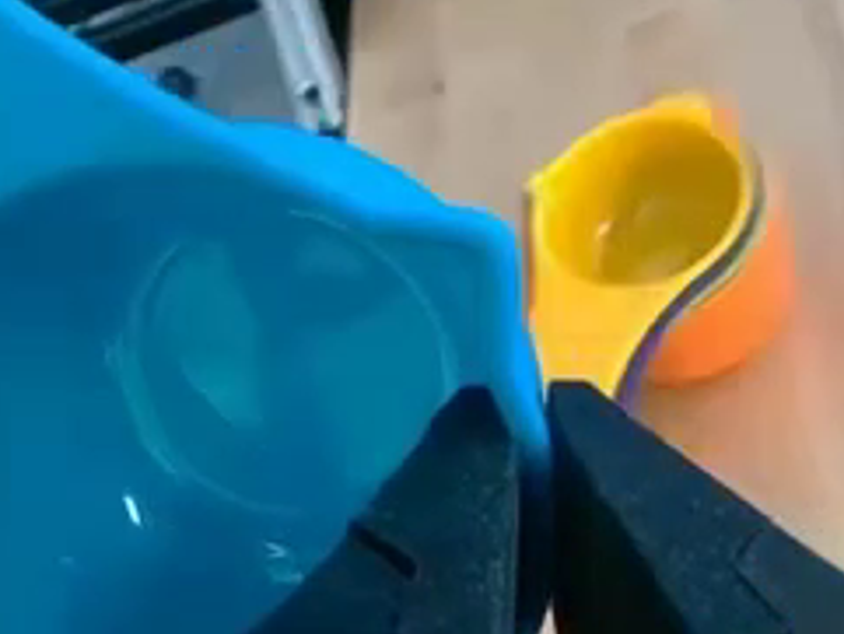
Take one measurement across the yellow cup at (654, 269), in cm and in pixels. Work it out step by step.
Physical size ≈ 9.1 cm
Edges: (612, 120), (686, 379)
Size in pixels = sqrt((686 - 612)^2 + (379 - 120)^2) = 269 px
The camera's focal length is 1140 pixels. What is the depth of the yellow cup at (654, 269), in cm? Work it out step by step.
Distance = focal length * physical size / size in pixels = 1140 * 9.1 / 269 = 38.6 cm
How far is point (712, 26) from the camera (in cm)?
48.3
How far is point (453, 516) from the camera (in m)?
0.076
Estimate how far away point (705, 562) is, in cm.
7.0
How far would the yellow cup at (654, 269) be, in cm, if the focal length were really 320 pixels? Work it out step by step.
Distance = focal length * physical size / size in pixels = 320 * 9.1 / 269 = 10.8 cm
